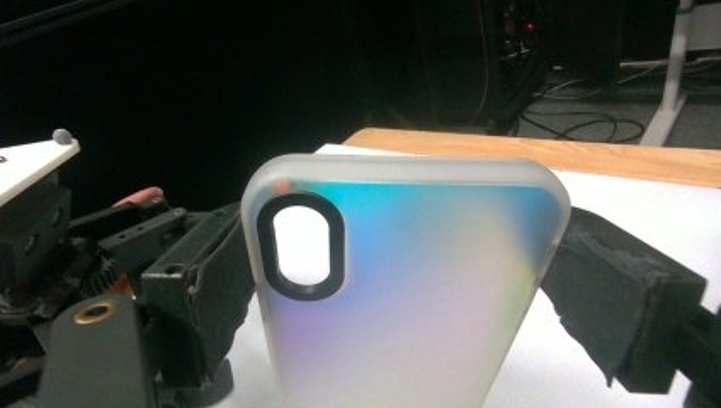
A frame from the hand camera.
<question>Taking the case near [408, 288] as the reference, how far behind it is point [295, 84] in depth (centimetres)? Leave out the unit.</question>
<answer>129.3</answer>
<question>I'd like the distance from the camera to point [104, 252]. Measure in centimetres. Leave out the unit.</question>
<answer>18.9</answer>
<question>Give the range difference of point [711, 92] relative to point [391, 238]. Measure in centimetres. Leave out the unit.</question>
<answer>139.3</answer>
